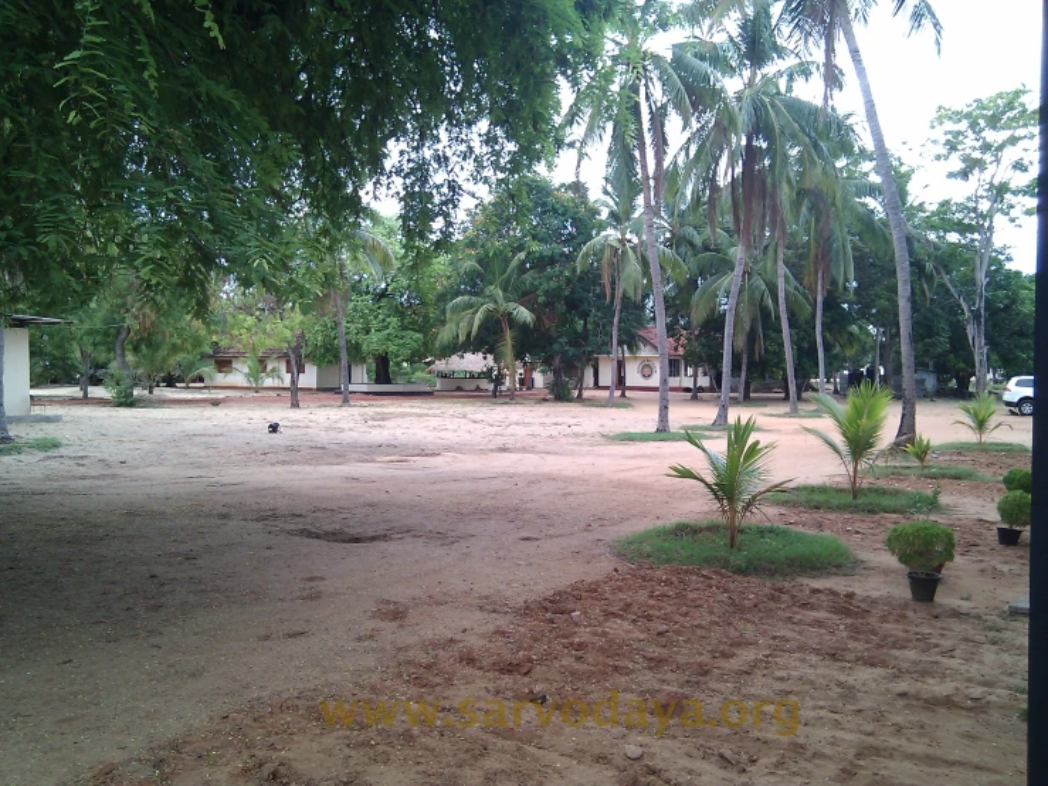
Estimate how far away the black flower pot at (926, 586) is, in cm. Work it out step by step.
Edges: (907, 578), (941, 578)
Actual size: about 26.4 cm
Size in the image = 941 - 907 = 34 px
Focal length: about 730 px
Distance from the camera = focal length * actual size / size in the image = 730 * 26.4 / 34 = 566.8 cm
